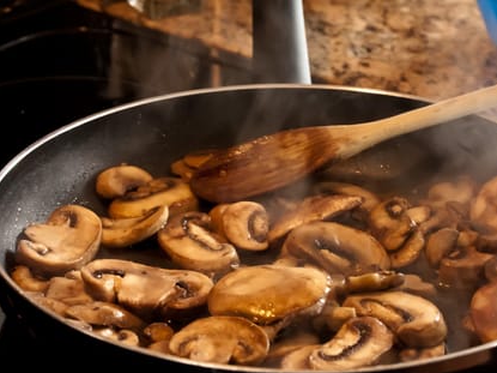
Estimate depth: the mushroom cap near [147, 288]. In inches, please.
Estimated at 20.6 inches.
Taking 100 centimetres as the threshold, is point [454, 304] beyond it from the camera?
No.
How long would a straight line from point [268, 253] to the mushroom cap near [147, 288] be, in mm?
It's about 83 millimetres.
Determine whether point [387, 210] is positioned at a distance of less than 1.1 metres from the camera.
Yes.
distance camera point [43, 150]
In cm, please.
I'd say 59.1 centimetres.
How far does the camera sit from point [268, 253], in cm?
It's 59.1 centimetres away.
